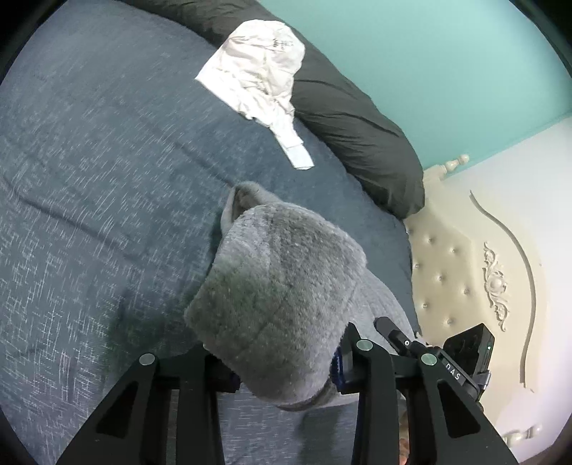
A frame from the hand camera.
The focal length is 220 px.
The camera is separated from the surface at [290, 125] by 0.547 m.
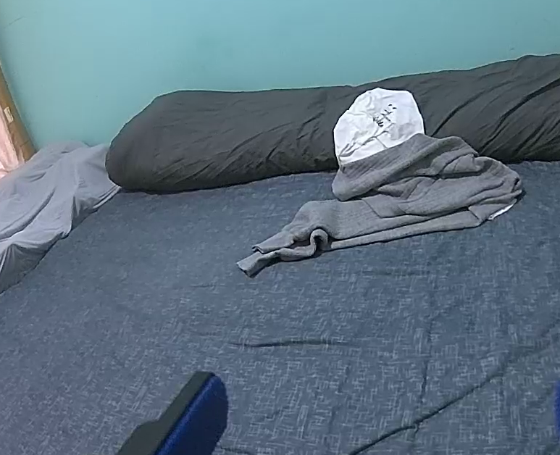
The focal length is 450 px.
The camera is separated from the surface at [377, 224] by 0.877 m.
